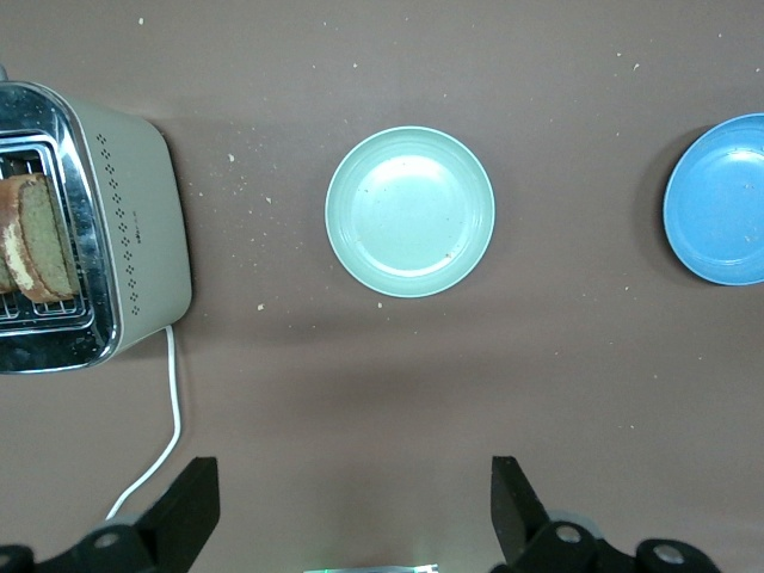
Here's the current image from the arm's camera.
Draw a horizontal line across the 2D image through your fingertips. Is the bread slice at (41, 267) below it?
No

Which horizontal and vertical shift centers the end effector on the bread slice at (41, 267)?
Left 0.265 m and up 0.063 m

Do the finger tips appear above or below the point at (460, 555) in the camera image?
Above

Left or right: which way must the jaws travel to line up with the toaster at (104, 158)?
Left

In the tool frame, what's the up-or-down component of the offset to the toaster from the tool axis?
Up 0.159 m

